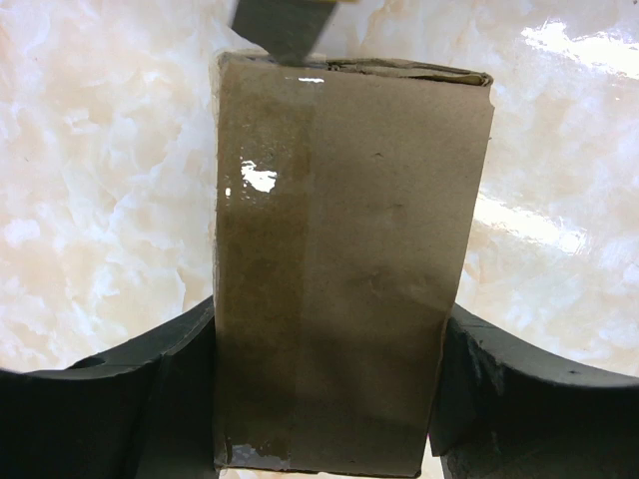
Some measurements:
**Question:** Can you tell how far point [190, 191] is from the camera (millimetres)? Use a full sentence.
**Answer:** In this image, the depth of point [190, 191] is roughly 207 millimetres.

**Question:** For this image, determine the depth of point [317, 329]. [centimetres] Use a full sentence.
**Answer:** Relative to the camera, point [317, 329] sits at a depth of 9.8 centimetres.

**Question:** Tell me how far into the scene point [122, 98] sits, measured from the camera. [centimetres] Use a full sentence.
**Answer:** The estimated depth of point [122, 98] from the camera is 19.9 centimetres.

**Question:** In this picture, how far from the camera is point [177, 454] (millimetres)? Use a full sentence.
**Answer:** Along the camera's viewing axis, point [177, 454] is 83 millimetres out.

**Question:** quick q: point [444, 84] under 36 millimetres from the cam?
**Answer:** No

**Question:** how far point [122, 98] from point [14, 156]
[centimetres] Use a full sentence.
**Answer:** Point [122, 98] and point [14, 156] are 7.7 centimetres apart.

